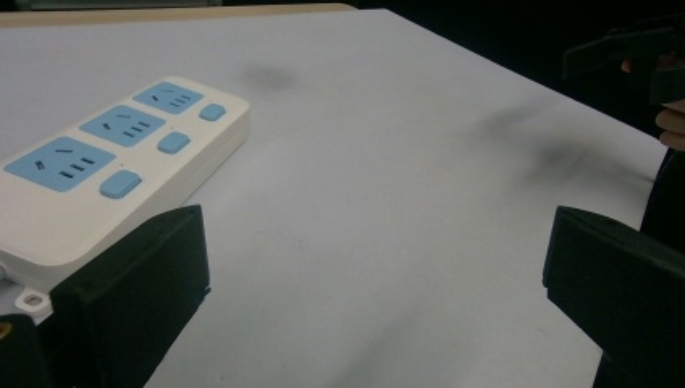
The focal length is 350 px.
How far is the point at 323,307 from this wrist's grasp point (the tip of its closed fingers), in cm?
9.4

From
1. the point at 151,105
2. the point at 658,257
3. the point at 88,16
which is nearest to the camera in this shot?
the point at 658,257

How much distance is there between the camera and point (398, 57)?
1.566 feet

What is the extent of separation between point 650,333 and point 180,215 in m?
0.095

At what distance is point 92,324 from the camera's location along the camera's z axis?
5.4cm

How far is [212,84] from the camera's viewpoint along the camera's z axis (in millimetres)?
323

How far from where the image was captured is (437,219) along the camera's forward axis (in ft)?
0.848

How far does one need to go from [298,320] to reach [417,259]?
0.291 feet

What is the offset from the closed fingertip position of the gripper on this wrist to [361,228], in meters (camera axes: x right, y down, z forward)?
(0.003, 0.016, 0.122)

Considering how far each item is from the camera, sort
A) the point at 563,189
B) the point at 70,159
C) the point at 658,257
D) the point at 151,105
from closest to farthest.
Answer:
1. the point at 658,257
2. the point at 70,159
3. the point at 151,105
4. the point at 563,189

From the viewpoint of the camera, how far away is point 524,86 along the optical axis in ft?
1.665

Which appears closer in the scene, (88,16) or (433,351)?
(433,351)

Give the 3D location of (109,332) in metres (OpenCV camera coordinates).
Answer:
(-0.038, 0.022, 0.056)

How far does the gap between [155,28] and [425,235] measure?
363 mm

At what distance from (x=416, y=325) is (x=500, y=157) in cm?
21.9

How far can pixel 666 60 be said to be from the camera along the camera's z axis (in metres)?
0.305

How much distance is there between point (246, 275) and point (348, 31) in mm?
427

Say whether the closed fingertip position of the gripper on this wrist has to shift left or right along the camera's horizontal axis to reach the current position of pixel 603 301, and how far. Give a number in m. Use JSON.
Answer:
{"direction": "right", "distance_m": 0.042}

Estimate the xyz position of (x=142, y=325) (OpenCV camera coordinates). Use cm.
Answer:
(-3.7, 2.4, 6.4)

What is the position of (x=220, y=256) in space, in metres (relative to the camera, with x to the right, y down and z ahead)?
(-0.069, 0.035, 0.197)

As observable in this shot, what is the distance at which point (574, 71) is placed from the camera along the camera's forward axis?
12.69 inches

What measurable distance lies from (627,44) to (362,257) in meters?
0.298

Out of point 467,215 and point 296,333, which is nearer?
point 296,333

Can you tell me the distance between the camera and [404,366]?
174 millimetres

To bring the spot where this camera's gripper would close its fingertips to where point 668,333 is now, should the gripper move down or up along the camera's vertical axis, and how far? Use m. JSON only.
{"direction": "down", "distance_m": 0.016}

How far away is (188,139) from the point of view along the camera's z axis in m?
0.211

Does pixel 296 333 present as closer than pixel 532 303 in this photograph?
Yes
